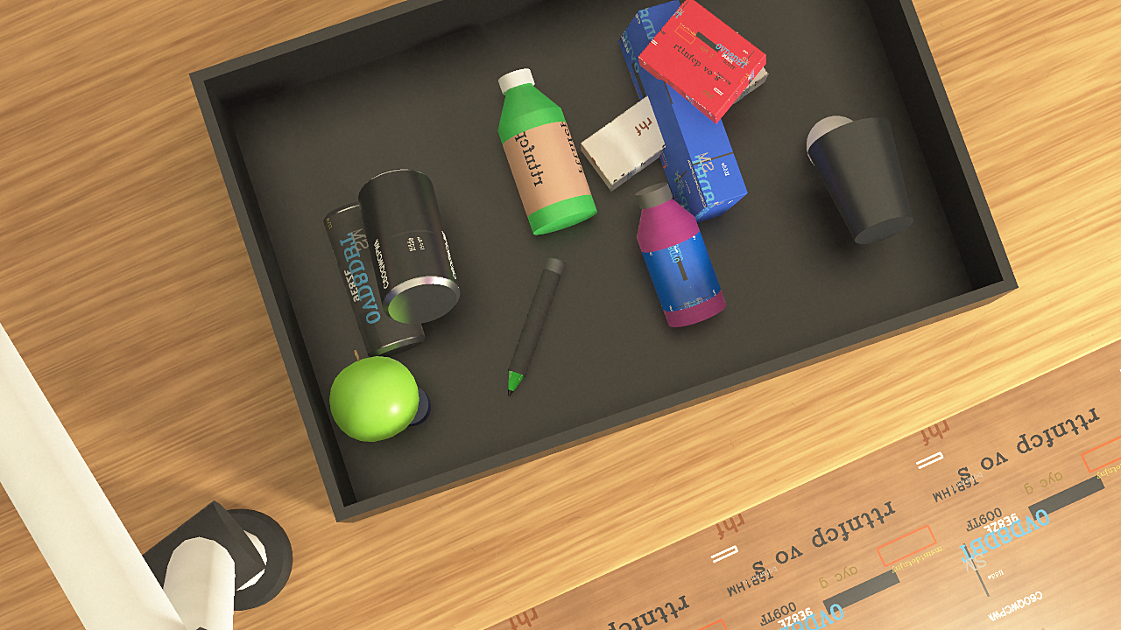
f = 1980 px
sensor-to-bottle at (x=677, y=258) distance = 1.7 m.
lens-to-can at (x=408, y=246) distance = 1.7 m.
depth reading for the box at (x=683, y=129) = 1.7 m.
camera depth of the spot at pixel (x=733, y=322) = 1.8 m.
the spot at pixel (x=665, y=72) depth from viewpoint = 1.7 m.
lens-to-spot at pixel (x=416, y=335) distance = 1.7 m.
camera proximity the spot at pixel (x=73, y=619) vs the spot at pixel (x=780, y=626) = The spot at pixel (x=73, y=619).
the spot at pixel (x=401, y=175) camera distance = 1.7 m.
